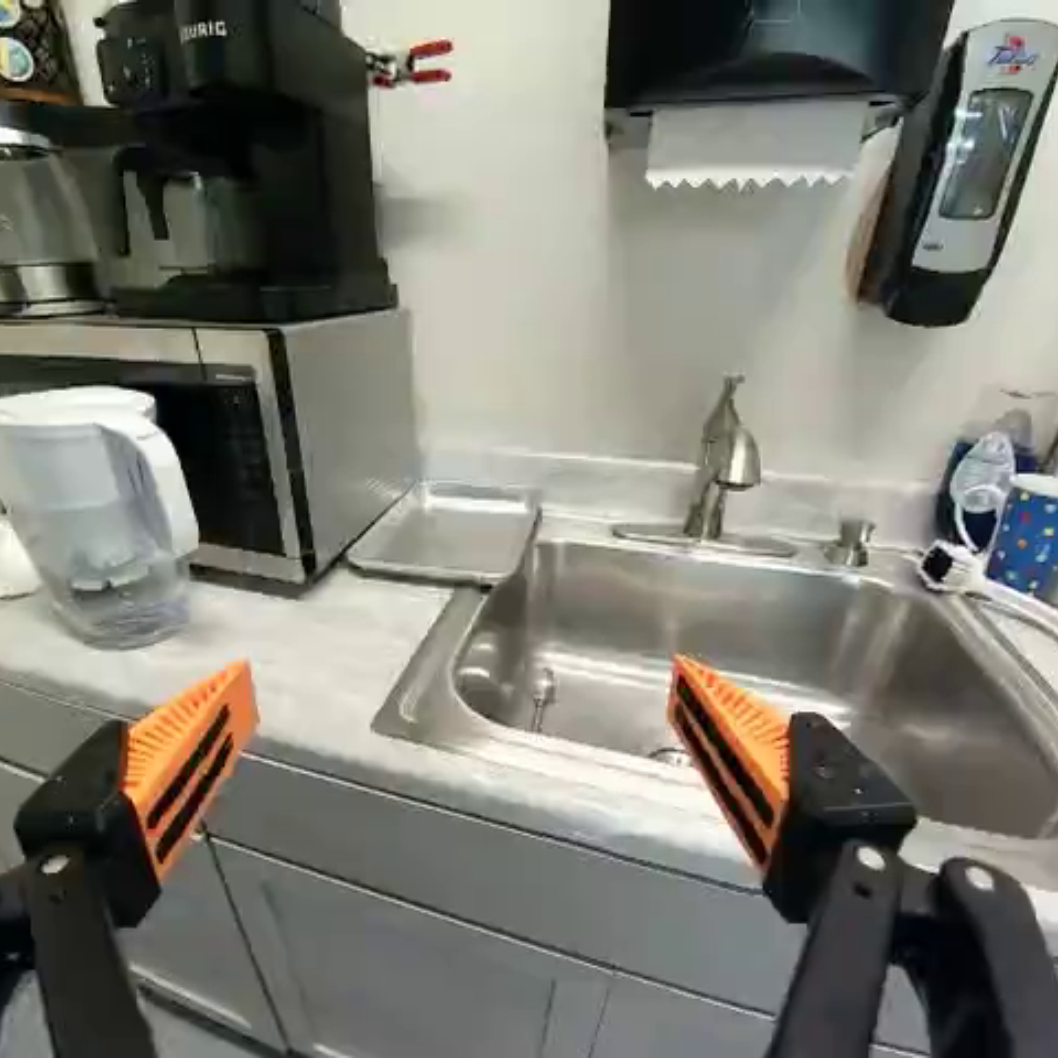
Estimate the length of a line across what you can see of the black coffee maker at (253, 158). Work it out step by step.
Actual span ≈ 28.8 cm
Endpoints: (115, 166), (368, 152)
Apparent span = √((368 − 115)² + (166 − 152)²) = 253 px
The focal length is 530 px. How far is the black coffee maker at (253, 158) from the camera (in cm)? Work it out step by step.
Distance from the camera = focal length × actual span ÷ apparent span = 530 × 28.8 ÷ 253 = 60.3 cm
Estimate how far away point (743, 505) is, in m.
0.82
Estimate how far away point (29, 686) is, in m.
0.56
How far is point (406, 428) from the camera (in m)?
0.87
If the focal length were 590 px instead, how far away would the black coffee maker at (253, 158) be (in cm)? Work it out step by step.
Distance from the camera = focal length × actual span ÷ apparent span = 590 × 28.8 ÷ 253 = 67.2 cm
